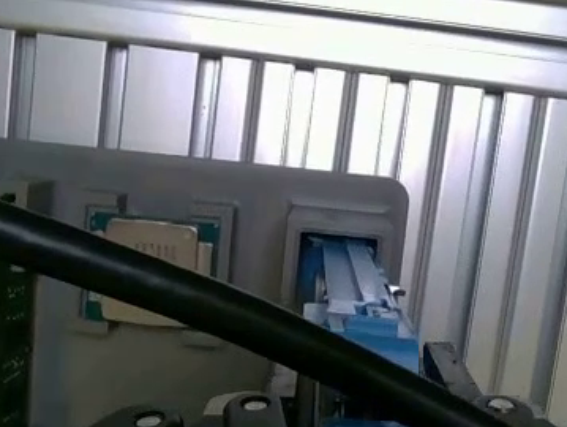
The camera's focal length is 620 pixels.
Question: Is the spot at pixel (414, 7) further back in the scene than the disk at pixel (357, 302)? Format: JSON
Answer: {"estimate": true}

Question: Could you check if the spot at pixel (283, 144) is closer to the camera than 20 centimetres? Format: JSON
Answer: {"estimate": false}

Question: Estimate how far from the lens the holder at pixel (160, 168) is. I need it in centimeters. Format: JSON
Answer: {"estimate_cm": 25.9}

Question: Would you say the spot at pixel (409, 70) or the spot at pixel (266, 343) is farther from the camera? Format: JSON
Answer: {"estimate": "spot at pixel (409, 70)"}

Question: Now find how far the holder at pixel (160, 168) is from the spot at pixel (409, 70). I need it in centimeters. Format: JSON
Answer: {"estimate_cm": 11.1}

